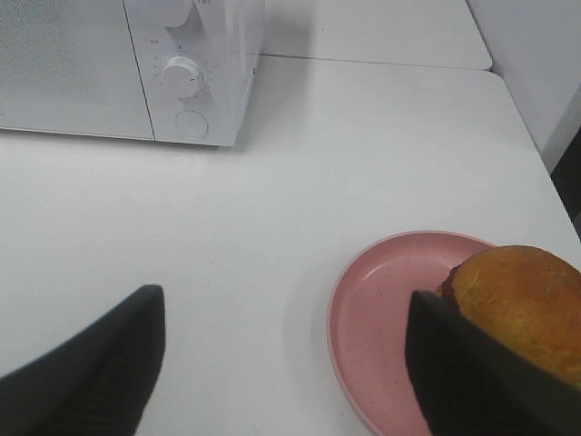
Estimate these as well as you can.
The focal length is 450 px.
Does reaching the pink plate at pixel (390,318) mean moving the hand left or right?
right
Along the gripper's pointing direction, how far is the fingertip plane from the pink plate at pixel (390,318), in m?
0.22 m
